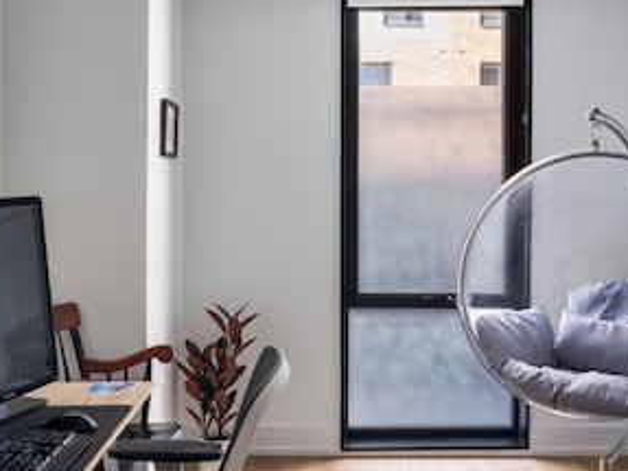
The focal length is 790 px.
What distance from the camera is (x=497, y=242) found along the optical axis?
125 inches

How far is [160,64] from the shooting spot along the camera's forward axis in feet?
10.6

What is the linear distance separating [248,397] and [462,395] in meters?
2.84

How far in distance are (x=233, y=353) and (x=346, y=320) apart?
0.59m

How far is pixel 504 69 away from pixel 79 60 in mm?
1967

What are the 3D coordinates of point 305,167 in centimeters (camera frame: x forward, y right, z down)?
(372, -4, -32)

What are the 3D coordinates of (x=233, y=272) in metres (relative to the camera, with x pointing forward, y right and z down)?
(3.74, -0.38, 0.17)

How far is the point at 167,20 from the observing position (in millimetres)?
3340

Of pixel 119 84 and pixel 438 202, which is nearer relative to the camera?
pixel 119 84

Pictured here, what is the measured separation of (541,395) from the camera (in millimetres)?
2896

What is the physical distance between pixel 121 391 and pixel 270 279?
62.2 inches

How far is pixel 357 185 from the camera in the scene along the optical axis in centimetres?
380

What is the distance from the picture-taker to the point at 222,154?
3.72 m

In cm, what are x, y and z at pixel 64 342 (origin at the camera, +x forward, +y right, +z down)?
(306, -96, 41)

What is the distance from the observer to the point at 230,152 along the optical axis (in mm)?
3716

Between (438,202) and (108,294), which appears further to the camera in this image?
(438,202)

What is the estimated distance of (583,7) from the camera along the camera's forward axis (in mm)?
3671

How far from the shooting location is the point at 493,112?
3785 mm

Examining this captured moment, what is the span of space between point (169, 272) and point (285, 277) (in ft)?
1.82

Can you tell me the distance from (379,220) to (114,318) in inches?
54.4

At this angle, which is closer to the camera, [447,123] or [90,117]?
[90,117]
